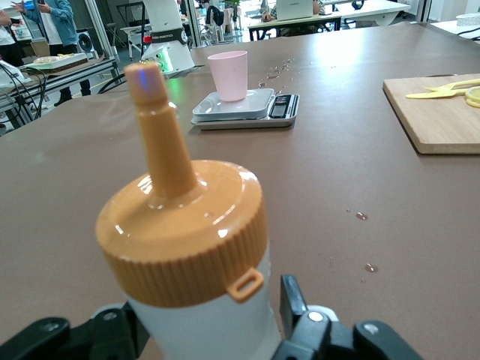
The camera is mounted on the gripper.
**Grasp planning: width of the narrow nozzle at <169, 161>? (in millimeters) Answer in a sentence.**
Side to side, the width of the narrow nozzle at <169, 161> is about 10 millimeters.

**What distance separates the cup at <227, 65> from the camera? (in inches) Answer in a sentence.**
The estimated depth of the cup at <227, 65> from the camera is 20.6 inches.

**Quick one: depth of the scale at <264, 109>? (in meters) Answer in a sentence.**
In camera coordinates, the scale at <264, 109> has a depth of 0.522 meters.

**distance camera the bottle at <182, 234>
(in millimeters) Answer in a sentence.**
The bottle at <182, 234> appears at a camera distance of 72 millimeters.

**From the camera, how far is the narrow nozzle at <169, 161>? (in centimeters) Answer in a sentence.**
From the lens, the narrow nozzle at <169, 161> is about 7.9 centimeters away.

